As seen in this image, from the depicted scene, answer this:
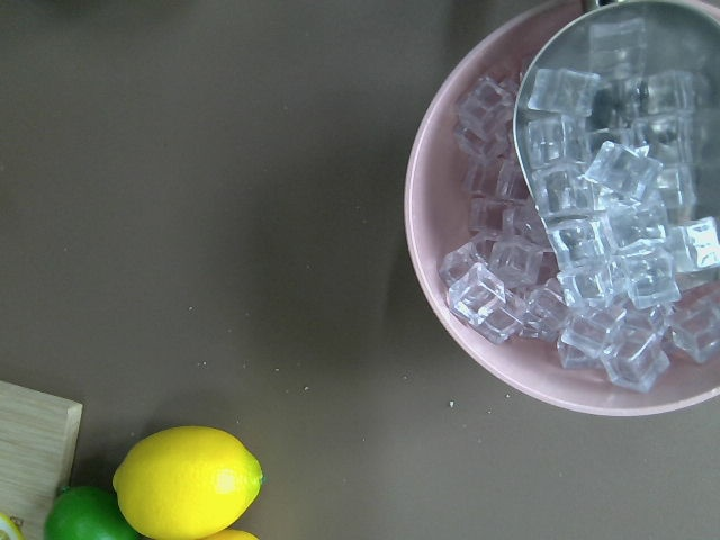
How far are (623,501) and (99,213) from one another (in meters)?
0.41

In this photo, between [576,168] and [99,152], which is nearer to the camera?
[576,168]

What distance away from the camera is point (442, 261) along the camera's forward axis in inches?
11.90

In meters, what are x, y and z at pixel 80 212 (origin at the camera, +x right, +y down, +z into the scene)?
(-0.201, -0.040, 0.371)

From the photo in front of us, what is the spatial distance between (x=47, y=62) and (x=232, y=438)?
0.29 meters

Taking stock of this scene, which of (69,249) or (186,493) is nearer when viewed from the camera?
(186,493)

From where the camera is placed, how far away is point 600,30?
0.799 feet

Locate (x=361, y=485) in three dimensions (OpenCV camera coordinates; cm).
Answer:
(0.0, 15.0, 35.9)

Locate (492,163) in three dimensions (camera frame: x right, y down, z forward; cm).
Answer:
(7.5, -6.0, 30.0)

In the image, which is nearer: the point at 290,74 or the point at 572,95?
the point at 572,95

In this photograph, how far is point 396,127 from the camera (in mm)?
350

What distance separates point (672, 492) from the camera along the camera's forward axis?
34.1 cm

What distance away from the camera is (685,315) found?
0.879 ft

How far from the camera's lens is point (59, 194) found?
1.221 feet

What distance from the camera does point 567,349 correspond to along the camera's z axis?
282 mm

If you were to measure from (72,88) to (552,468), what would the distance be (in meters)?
0.42

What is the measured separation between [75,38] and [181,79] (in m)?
0.08

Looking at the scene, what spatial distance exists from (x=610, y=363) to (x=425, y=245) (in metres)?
0.11

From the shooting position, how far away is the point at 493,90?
27.8 centimetres

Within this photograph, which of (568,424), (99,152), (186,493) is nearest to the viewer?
(186,493)

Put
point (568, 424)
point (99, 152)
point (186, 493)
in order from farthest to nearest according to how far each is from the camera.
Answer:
point (99, 152), point (568, 424), point (186, 493)

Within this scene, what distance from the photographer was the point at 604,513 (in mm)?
345

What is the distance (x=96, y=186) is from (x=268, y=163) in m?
0.13
